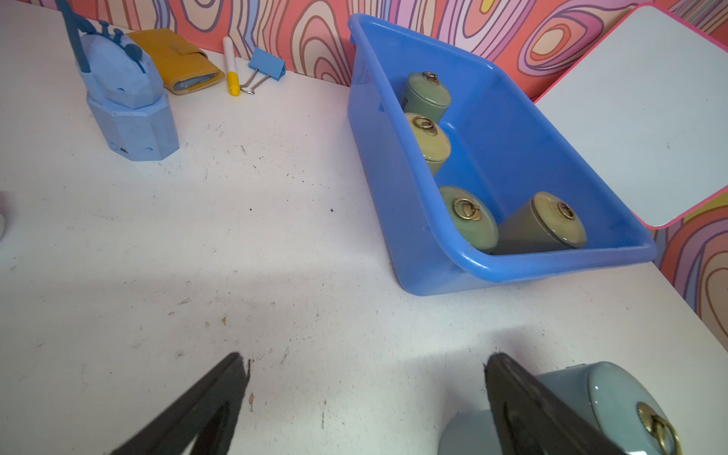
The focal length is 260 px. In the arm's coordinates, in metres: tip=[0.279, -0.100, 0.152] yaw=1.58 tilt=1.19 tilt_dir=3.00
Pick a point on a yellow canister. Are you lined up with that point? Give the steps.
Yellow canister: at (433, 141)
Spot straight below the gripper: (303, 410)
Gap right in the image ≈ 0.099 m
Gap up in the image ≈ 0.240 m
Image right, in the arm's axes = (cos(yaw), sin(yaw)) = (cos(1.58), sin(1.58)) = (-0.009, 1.000)
Image up, in the arm's axes = (-sin(yaw), cos(yaw)) = (-1.000, -0.009)
Move = gap right × image right + gap up × image up = 0.099 × (-0.009, 1.000) + 0.240 × (-1.000, -0.009) = (-0.241, 0.097) m
Goal = tip + move = (0.279, -0.100) + (-0.241, 0.097) = (0.038, -0.003) m
Length of the move = √((-0.241)² + 0.097²) = 0.260 m
Lined up (within 0.02 m)? 0.260 ≥ 0.02, so no
